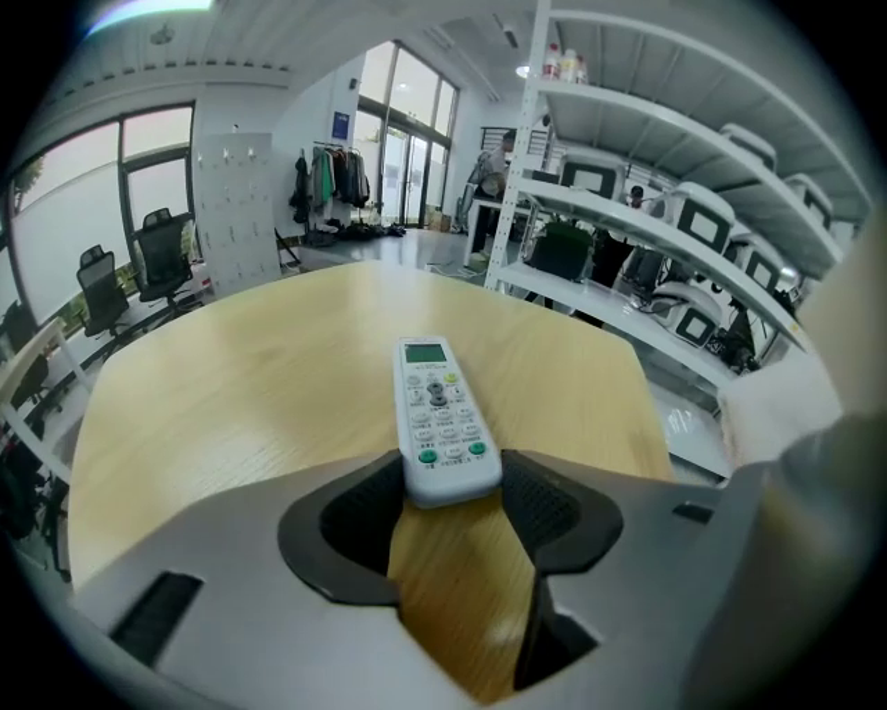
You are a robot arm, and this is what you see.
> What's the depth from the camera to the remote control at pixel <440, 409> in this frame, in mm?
Close to 107 millimetres.
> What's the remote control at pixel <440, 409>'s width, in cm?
My estimate is 4.3 centimetres.
